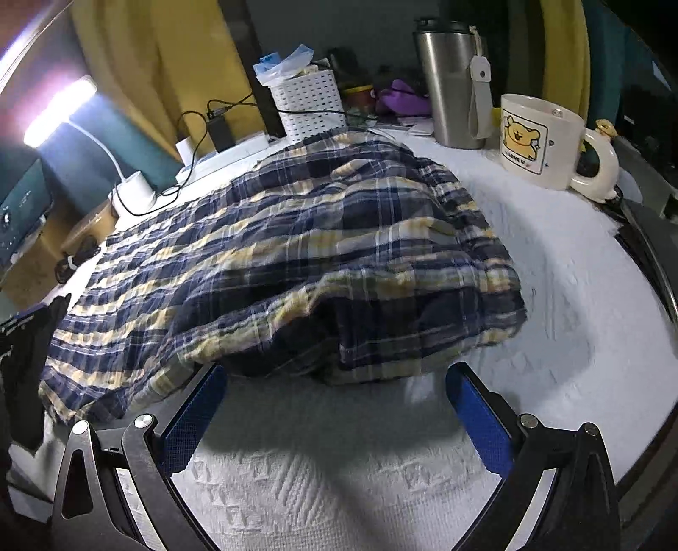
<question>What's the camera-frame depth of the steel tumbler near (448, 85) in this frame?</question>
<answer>About 202 millimetres from the camera.</answer>
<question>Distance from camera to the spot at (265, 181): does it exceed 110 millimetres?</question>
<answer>yes</answer>
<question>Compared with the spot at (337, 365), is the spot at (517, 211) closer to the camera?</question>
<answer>no</answer>
